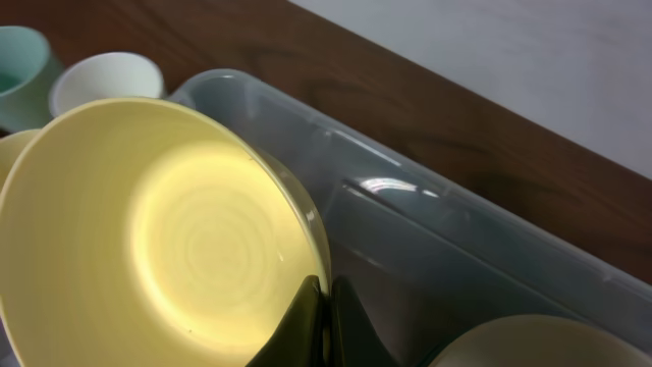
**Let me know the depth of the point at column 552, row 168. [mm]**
330

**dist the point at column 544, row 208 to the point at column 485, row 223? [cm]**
19.6

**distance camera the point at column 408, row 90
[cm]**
36.2

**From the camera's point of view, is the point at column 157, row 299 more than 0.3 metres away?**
no

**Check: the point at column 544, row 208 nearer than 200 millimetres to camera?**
no

